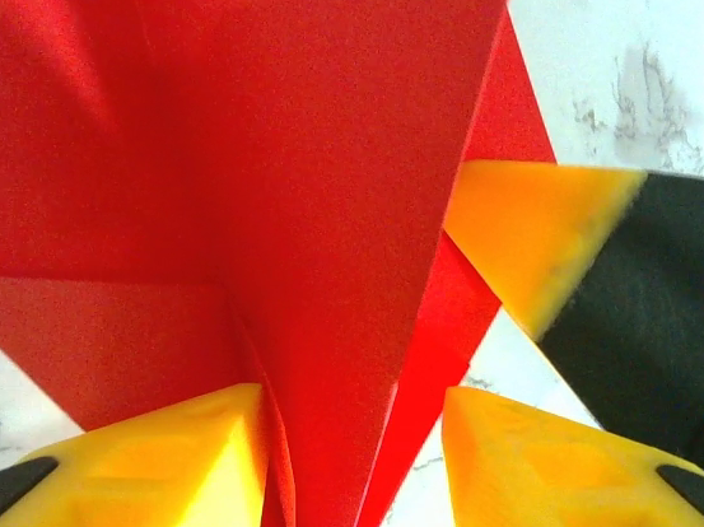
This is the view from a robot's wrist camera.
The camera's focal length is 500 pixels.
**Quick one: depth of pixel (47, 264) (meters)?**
0.085 meters.

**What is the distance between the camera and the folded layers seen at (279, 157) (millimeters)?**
83 millimeters.

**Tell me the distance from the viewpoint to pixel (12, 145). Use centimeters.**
7.9 centimeters.

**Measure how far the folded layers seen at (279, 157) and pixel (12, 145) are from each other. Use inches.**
1.7 inches.

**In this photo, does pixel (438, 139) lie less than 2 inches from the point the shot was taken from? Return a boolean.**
False

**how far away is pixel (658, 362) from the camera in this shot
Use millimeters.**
86 millimeters.

